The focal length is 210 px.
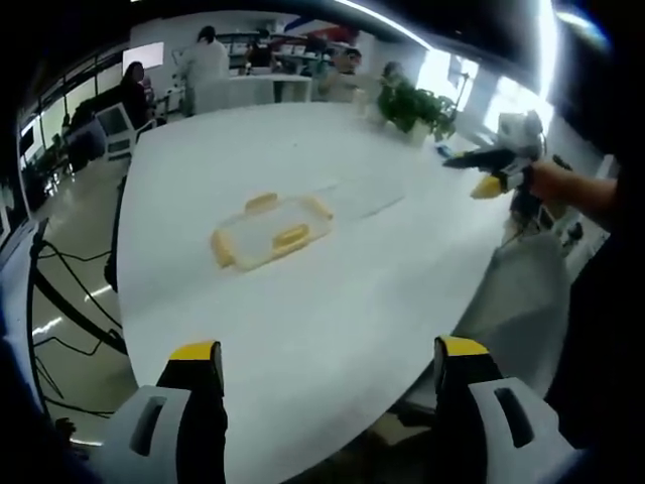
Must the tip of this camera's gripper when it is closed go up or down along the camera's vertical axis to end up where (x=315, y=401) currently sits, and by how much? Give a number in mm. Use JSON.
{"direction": "down", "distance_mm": 124}

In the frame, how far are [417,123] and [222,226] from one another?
84.1 cm

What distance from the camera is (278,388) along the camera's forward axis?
0.626ft

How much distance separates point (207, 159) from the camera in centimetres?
46.8

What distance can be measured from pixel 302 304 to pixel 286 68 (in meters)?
4.628

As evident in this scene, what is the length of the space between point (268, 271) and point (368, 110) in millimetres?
1004

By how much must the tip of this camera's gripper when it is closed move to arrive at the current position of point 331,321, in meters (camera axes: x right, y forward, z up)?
(0.006, 0.134, -0.049)

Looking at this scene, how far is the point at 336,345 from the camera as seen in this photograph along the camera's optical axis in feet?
0.780

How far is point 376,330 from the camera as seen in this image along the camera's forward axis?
259mm

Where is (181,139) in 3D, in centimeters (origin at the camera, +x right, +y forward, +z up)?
(-51.1, 55.1, 35.8)

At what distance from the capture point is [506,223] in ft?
1.820

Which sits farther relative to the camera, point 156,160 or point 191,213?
point 156,160

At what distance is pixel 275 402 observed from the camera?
0.587 feet

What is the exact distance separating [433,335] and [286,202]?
0.340 m

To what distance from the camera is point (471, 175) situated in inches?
29.94

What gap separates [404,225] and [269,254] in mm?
269

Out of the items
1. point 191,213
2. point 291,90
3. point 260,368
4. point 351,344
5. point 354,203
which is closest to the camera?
point 260,368

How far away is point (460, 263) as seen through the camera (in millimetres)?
372

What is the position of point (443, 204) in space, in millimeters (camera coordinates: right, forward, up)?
(313, 516, 104)

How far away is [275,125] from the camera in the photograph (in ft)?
2.287

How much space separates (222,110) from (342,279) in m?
1.029

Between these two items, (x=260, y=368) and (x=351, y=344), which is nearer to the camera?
(x=260, y=368)

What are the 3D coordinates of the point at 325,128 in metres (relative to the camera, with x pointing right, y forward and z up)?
(-0.014, 0.738, 0.436)

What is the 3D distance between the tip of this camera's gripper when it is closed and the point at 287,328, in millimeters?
138

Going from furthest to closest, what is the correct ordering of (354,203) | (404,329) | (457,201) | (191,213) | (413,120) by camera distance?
(413,120)
(457,201)
(354,203)
(191,213)
(404,329)

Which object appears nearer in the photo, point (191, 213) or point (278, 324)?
point (278, 324)

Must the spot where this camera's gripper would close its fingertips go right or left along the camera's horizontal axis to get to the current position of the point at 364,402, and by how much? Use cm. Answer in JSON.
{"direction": "right", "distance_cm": 4.3}
